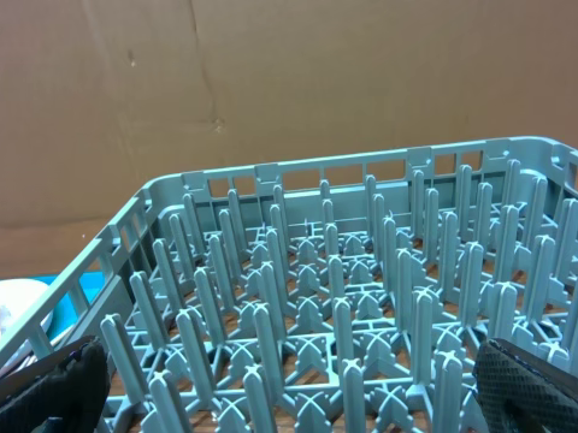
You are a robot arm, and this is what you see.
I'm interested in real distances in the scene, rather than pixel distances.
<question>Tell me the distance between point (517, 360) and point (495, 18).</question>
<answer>57.5 cm.</answer>
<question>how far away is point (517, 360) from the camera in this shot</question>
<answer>7.9 cm.</answer>
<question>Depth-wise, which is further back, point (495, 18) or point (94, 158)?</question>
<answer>Point (94, 158).</answer>
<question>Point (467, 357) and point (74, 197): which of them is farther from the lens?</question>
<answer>Point (74, 197).</answer>
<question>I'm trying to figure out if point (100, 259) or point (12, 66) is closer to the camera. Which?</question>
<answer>Point (100, 259).</answer>
